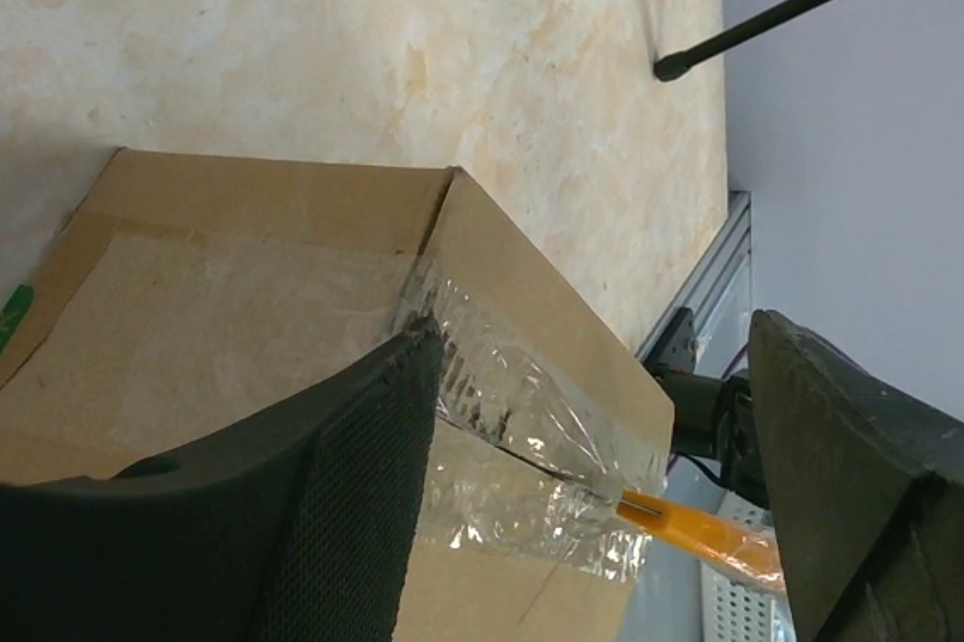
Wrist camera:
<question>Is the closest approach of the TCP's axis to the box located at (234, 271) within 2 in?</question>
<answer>no</answer>
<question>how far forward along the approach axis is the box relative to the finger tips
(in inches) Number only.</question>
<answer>0.7</answer>
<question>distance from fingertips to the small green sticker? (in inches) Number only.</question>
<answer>5.9</answer>
